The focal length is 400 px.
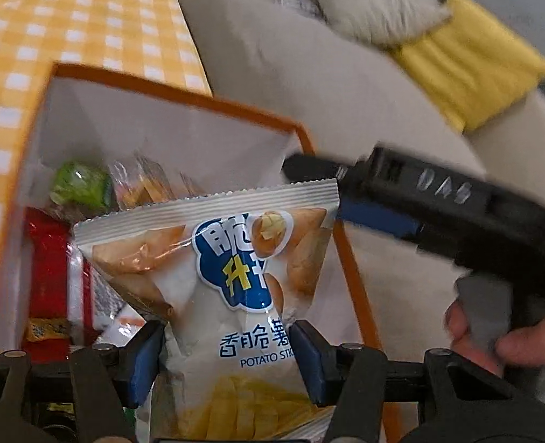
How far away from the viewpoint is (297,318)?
14.3 cm

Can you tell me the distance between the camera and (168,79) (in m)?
0.48

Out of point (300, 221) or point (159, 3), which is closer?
point (300, 221)

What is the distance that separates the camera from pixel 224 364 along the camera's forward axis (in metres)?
0.12

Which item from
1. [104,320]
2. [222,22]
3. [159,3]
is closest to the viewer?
[104,320]

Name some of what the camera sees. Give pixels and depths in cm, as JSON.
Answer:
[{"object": "chip bag", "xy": [230, 284], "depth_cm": 13.0}, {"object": "orange box", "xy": [176, 100], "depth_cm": 28.8}]

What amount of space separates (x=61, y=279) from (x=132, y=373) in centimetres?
17.8

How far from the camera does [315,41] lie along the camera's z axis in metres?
0.86

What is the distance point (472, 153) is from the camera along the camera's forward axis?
3.118 ft

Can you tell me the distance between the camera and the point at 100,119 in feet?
0.93

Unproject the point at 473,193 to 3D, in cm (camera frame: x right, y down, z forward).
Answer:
(7.8, -1.1, 14.2)

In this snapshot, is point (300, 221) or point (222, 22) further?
point (222, 22)

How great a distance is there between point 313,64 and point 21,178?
681mm

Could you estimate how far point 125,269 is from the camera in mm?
123

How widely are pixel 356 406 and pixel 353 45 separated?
40.69 inches

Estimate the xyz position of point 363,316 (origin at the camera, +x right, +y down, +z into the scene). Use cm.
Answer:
(5.8, 5.9, 24.4)

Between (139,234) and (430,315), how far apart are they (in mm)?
452

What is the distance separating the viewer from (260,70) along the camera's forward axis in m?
0.74
